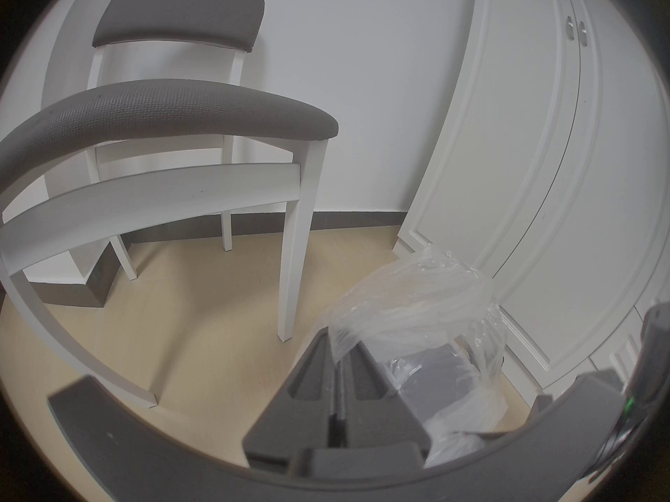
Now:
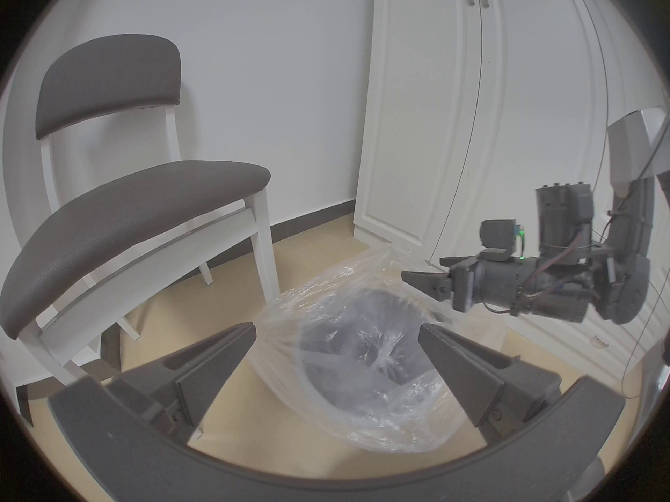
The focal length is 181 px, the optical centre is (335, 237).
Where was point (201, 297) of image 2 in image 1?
[213, 260]
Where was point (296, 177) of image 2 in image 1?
[351, 169]
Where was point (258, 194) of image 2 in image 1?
[315, 146]
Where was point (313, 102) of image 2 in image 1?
[389, 96]
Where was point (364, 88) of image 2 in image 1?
[444, 98]
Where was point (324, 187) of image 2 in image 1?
[377, 189]
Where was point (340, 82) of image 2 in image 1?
[421, 84]
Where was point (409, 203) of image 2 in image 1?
[468, 231]
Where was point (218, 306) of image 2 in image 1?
[227, 276]
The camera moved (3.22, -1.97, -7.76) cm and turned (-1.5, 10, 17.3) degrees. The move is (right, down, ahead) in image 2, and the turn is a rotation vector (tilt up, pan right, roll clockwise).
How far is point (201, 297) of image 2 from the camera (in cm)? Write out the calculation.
Same point in image 1: (213, 260)
Lens distortion: too large to triangulate
Depth by eye ≈ 52.1 cm
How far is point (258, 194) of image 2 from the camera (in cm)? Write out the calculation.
Same point in image 1: (315, 146)
Lens distortion: small
Corrected for the turn = (315, 146) rotated by (1.5, -10, -17.3) degrees = (253, 151)
Disparity in y = 151 - 194 = -43 px
Pixels from centre = 151 - 237 = -86 px
Depth = (focal length * move down - pixels from centre * move ahead) / disparity = (181 * (-1.97) - (-86) * (-7.76)) / (-43) = (-356.57 - 667.36) / (-43) = -1023.93 / (-43) = 23.8 cm
